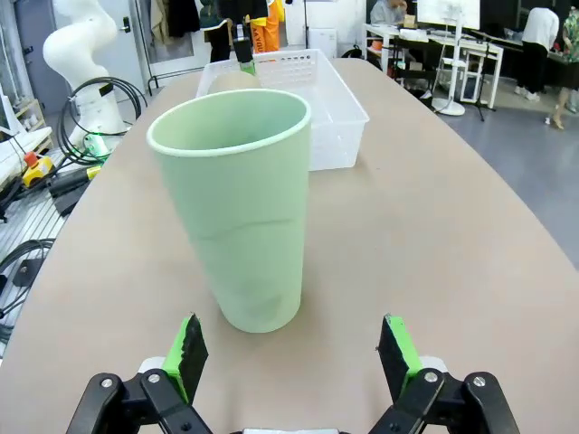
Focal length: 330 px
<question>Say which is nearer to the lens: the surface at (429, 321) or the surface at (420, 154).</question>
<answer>I'd say the surface at (429, 321).</answer>
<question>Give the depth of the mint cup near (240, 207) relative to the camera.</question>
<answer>14.8 cm.</answer>
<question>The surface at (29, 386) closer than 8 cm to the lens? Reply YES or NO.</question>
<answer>NO</answer>
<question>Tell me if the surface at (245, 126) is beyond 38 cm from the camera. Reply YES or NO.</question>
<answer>NO</answer>
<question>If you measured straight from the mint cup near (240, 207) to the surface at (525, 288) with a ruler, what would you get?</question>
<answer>~27.2 cm</answer>
